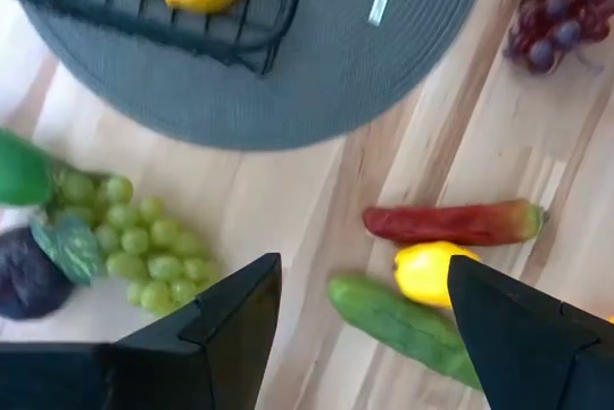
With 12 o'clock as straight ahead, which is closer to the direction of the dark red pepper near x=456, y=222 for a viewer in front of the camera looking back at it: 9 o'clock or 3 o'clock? 9 o'clock.
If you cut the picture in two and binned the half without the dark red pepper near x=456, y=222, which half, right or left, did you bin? Left.
